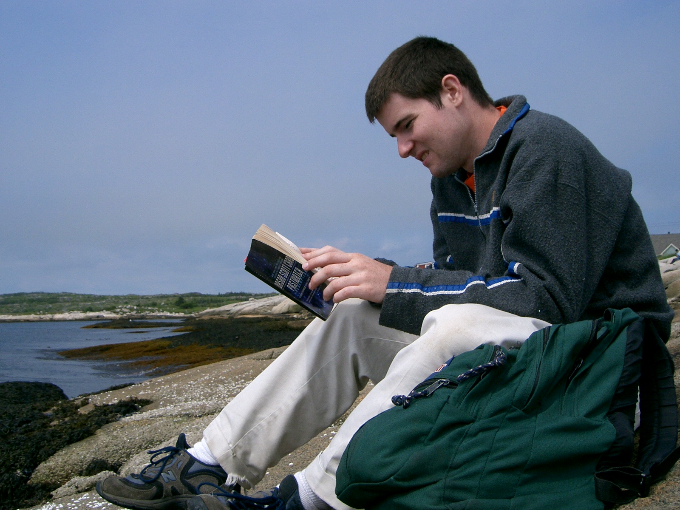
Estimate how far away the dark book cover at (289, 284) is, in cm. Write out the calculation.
Edges: (249, 251), (333, 305)
Actual span ≈ 17.5 cm
Apparent span = √((333 - 249)² + (305 - 251)²) = 100 px
Focal length ≈ 770 px
Distance = focal length · actual span / apparent span = 770 · 17.5 / 100 = 134.8 cm
